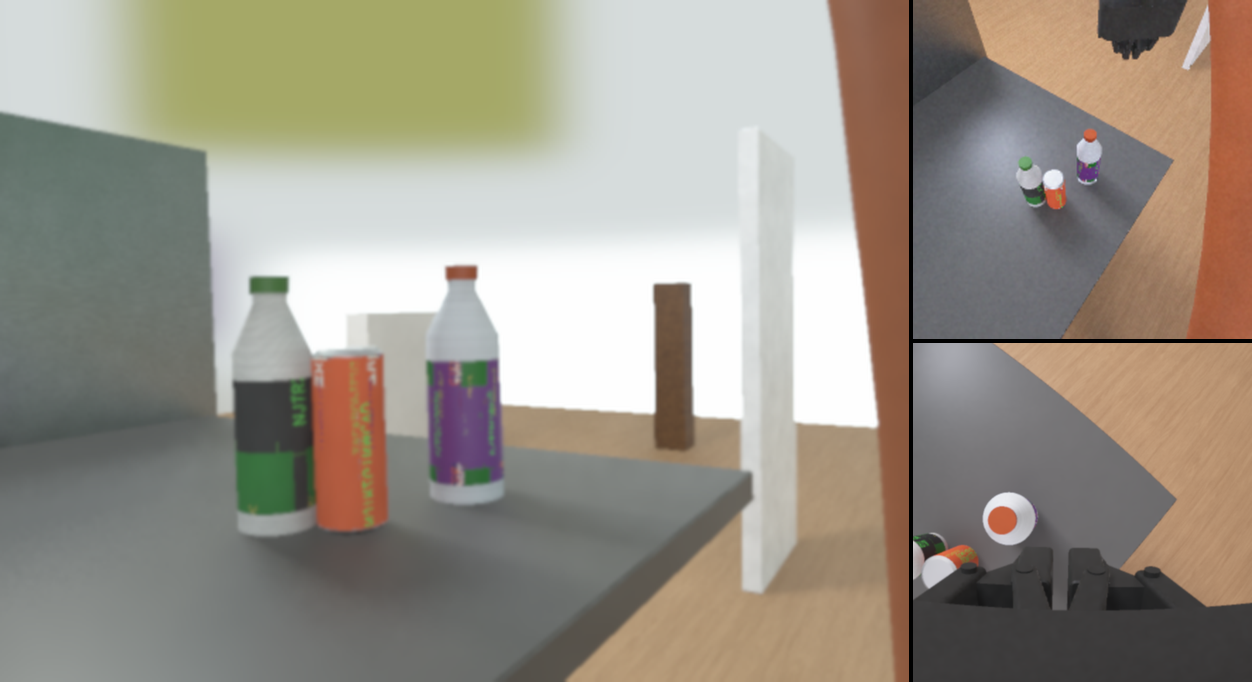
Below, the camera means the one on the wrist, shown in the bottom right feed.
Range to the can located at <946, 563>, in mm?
373 millimetres
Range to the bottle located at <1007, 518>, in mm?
319 millimetres
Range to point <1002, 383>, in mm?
510 millimetres
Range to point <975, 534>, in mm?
507 millimetres
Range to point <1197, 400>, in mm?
1198 millimetres
